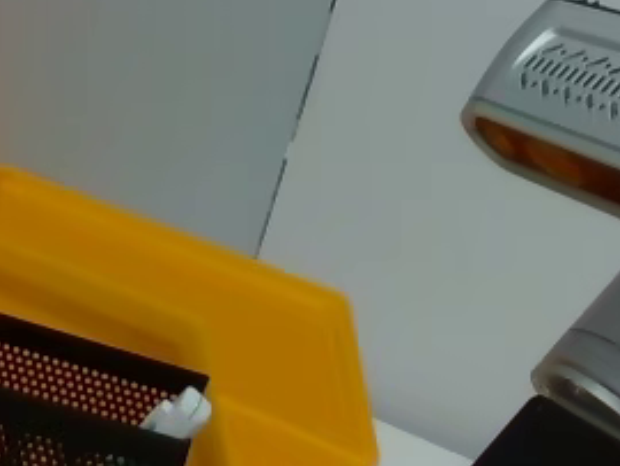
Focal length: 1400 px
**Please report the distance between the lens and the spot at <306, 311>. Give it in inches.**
23.3

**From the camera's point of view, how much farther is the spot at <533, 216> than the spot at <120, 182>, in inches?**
4.9

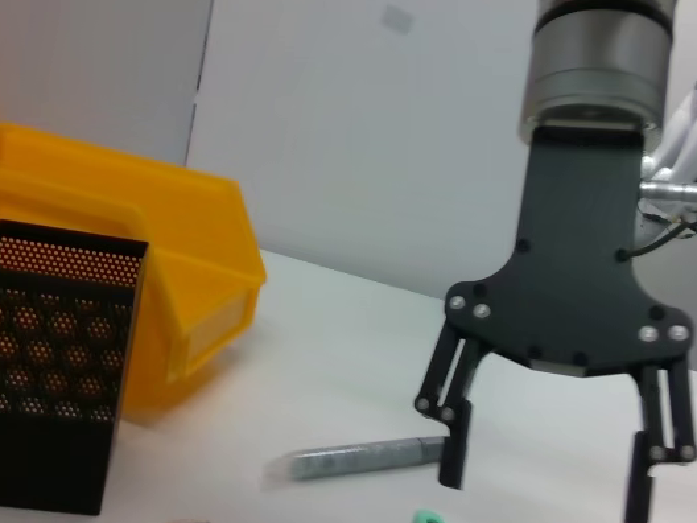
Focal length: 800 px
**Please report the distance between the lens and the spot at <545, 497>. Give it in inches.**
18.7

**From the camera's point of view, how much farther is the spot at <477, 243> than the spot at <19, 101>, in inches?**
10.3

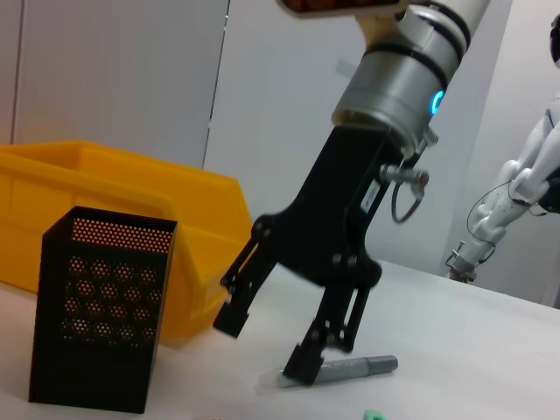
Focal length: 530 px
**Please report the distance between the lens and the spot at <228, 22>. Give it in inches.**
32.2

